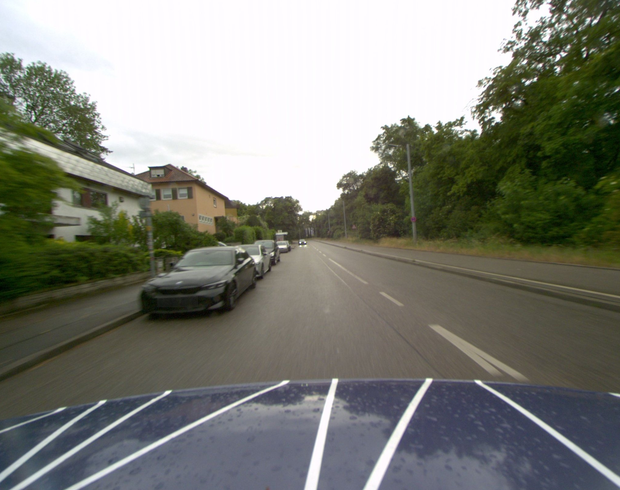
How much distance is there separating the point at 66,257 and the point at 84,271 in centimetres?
63

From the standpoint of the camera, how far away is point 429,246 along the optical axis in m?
19.3

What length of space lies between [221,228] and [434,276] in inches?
1176

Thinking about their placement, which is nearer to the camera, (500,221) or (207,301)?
(207,301)

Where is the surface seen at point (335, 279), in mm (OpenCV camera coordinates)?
(1089, 1369, 11090)

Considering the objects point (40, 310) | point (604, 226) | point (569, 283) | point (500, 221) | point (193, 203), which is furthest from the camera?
point (193, 203)

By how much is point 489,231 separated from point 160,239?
2135 cm

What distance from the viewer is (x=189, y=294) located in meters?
5.86

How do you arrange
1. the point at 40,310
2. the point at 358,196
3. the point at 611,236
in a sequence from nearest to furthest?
the point at 40,310, the point at 611,236, the point at 358,196

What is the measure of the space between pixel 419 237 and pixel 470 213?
744cm

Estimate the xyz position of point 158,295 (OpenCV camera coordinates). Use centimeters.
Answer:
(-292, 98, 580)

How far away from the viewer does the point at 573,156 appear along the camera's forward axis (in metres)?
15.1

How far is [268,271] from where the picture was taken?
13941 mm

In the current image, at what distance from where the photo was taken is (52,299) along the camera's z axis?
26.4 feet

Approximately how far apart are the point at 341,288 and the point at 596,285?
665cm

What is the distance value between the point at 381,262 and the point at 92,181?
56.6ft

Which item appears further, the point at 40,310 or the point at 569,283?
the point at 40,310

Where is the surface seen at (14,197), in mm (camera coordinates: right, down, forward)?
(-7815, -1286, 8248)

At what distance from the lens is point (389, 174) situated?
157 ft

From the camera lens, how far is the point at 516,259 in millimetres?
10660

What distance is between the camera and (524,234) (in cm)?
1259

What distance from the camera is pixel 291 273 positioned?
45.8 feet

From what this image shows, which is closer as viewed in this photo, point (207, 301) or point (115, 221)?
point (207, 301)
